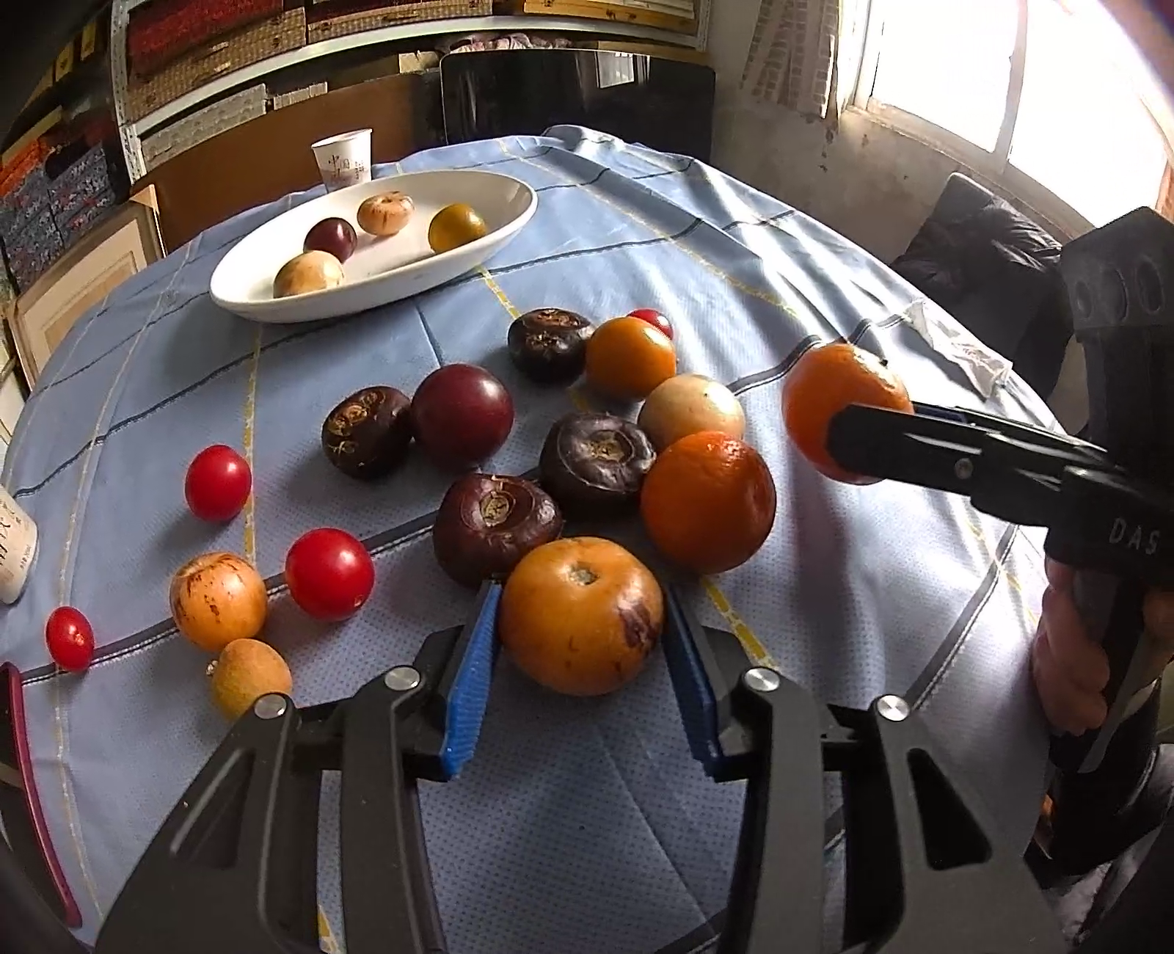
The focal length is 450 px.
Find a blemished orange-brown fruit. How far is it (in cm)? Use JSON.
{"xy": [579, 615], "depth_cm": 10.2}
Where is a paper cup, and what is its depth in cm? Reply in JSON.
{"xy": [344, 158], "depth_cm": 34.7}
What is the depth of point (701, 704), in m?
0.075
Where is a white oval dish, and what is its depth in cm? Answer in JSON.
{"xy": [469, 253], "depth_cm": 22.4}
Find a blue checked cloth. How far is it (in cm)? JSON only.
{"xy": [734, 219], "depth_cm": 35.2}
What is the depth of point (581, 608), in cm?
10.3
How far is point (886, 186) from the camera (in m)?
0.909
